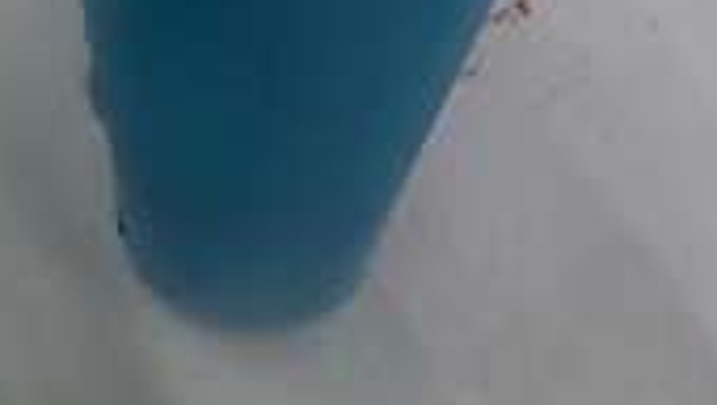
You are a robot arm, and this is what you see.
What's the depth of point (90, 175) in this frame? Roughly 0.165 m.
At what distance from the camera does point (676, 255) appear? Roughly 0.176 m.
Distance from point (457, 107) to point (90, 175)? Roughly 0.072 m.
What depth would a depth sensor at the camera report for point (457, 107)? Roughly 0.182 m.
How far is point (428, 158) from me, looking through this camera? Roughly 0.177 m.
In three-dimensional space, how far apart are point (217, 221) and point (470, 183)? Roughly 0.067 m.
